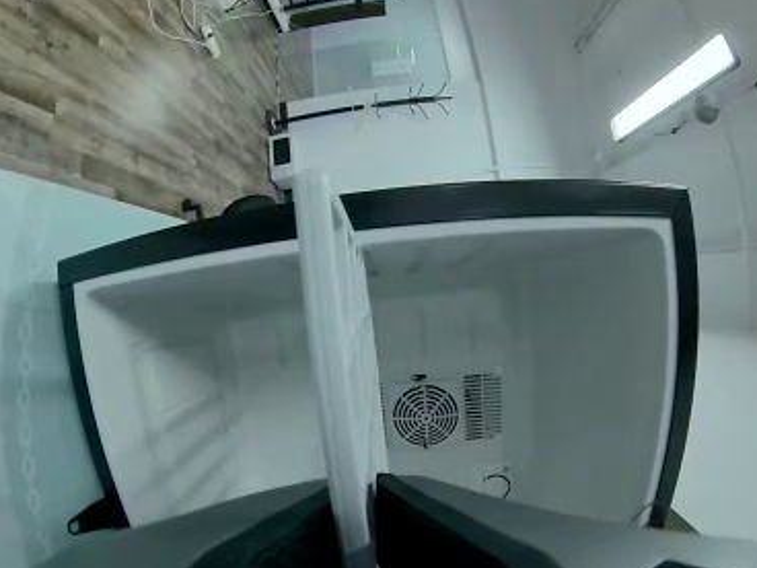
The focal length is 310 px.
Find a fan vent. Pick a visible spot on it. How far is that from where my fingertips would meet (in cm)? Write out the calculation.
Where the fingertips would meet: pixel (384, 461), depth ≈ 11.0 cm
Fan vent: pixel (424, 416), depth ≈ 37.8 cm
Forward = object depth - fingertip depth = 37.8 - 11.0 = 26.8 cm
Right of the fingertips ≈ 7.0 cm
Down from the fingertips ≈ 7.0 cm
Distance = sqrt(forward^2 + right^2 + down^2) = sqrt(26.8^2 + 7.0^2 + 7.0^2) = 28.6 cm
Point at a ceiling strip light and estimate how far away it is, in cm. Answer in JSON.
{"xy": [626, 120], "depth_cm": 159.5}
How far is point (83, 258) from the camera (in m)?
0.19
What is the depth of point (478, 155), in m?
2.52
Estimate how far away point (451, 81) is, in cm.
251.3
